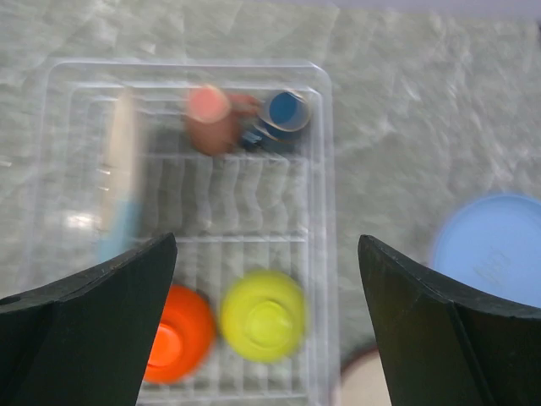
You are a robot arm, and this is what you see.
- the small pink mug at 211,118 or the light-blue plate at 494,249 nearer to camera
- The small pink mug.
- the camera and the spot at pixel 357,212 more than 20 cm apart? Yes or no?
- Yes.
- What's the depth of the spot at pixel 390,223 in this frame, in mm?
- 463 mm.
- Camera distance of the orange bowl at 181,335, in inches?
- 14.0 in.
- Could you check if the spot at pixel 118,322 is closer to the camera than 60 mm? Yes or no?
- No.
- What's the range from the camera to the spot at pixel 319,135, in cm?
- 47.7 cm.
